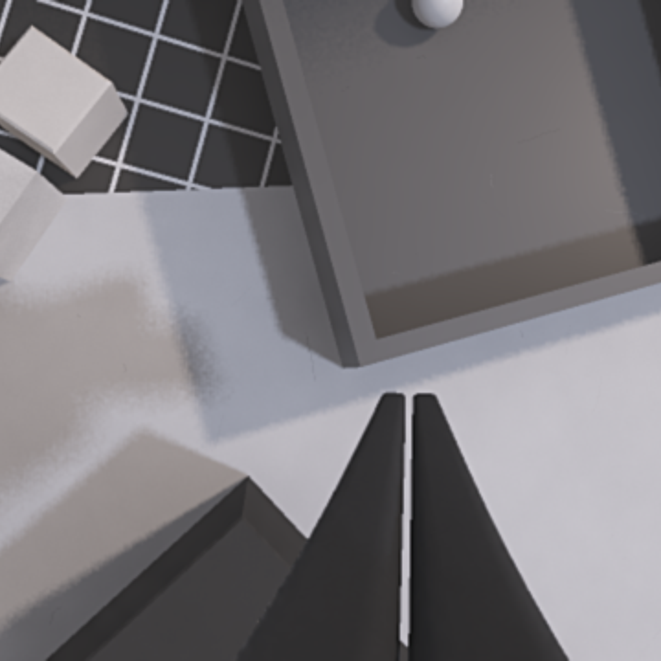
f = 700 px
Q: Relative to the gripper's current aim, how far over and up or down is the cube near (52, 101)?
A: left by 11.6 centimeters, then up by 2.4 centimeters
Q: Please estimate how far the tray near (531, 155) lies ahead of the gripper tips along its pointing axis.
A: 18.1 centimeters
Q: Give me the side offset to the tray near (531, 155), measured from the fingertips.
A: right by 4.7 centimeters
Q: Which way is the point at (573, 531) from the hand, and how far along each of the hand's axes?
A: right by 6.6 centimeters, then down by 13.6 centimeters, then forward by 9.9 centimeters
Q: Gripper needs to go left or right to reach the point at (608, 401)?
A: right
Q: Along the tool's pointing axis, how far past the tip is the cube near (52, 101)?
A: 12.8 centimeters
